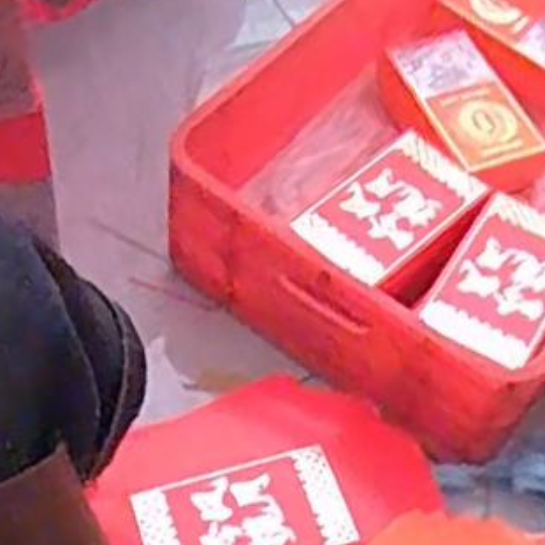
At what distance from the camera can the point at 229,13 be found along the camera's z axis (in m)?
1.466

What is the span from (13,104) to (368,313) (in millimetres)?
322

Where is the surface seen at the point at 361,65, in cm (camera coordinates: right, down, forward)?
(9.3, -21.8, 114.6)

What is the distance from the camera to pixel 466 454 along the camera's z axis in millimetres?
845

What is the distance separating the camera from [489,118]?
1.099 m

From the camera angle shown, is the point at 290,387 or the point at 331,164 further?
the point at 331,164

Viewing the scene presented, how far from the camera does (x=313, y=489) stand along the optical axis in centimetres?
83.4

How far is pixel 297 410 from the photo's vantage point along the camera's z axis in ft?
2.949

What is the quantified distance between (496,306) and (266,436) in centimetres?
21.3

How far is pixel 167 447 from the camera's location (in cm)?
86.2

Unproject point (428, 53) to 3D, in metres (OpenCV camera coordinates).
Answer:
(0.157, -0.221, 1.103)

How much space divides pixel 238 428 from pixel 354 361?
0.112 meters

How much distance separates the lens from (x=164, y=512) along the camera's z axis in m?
0.812

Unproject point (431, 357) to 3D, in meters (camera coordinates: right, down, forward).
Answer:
(0.123, 0.067, 0.835)

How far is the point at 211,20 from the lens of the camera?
145.0 centimetres

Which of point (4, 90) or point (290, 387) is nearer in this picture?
point (4, 90)

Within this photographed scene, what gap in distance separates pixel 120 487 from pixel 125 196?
0.400 meters

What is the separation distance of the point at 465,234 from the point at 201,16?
0.670m

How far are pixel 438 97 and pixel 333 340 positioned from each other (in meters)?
0.319

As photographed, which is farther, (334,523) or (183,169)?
(183,169)

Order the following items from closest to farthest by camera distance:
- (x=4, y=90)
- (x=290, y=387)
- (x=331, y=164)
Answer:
(x=4, y=90) → (x=290, y=387) → (x=331, y=164)

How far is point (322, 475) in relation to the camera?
843 millimetres

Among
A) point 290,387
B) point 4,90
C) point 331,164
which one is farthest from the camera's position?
point 331,164
